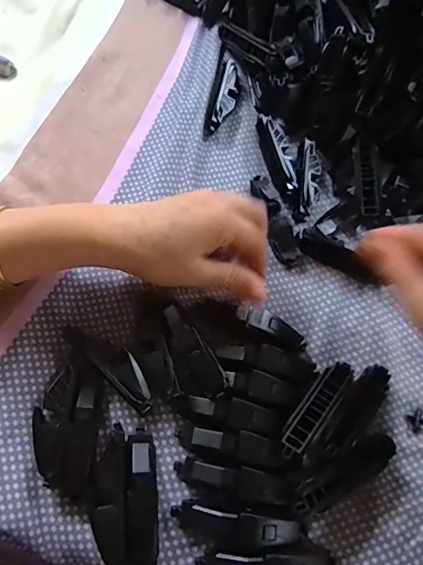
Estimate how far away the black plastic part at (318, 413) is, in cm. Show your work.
Edges: (346, 363), (285, 456)
Physical size ~ 7.2 cm
Size in the image = sqrt((346 - 285)**2 + (456 - 363)**2) = 111 px
Focal length ~ 440 px
Depth = focal length * physical size / size in the image = 440 * 7.2 / 111 = 28.5 cm
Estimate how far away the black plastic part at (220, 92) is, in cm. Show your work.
Edges: (226, 51), (205, 137)
Physical size ~ 8.0 cm
Size in the image = sqrt((226 - 205)**2 + (137 - 51)**2) = 89 px
Depth = focal length * physical size / size in the image = 440 * 8.0 / 89 = 39.6 cm
